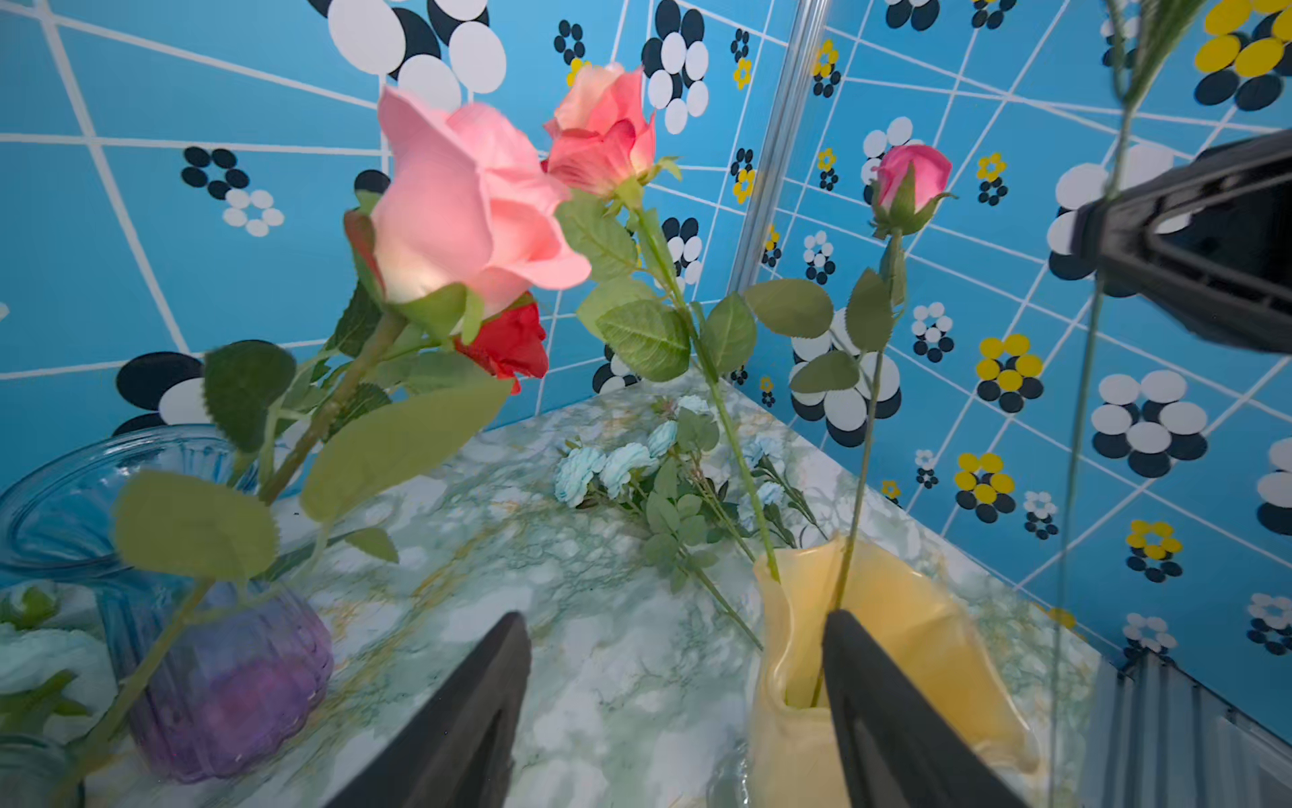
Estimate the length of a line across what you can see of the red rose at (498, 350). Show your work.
True size ≈ 4.5 cm
Opposite edges: (470, 358), (544, 338)
Apparent size = sqrt((544 - 470)^2 + (358 - 338)^2) = 77 px
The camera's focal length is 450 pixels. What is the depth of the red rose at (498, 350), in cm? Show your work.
Distance = focal length * true size / apparent size = 450 * 4.5 / 77 = 26.3 cm
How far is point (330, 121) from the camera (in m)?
0.391
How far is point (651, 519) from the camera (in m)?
0.544
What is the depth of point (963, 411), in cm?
67.3
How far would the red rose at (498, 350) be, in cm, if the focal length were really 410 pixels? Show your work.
Distance = focal length * true size / apparent size = 410 * 4.5 / 77 = 24.0 cm
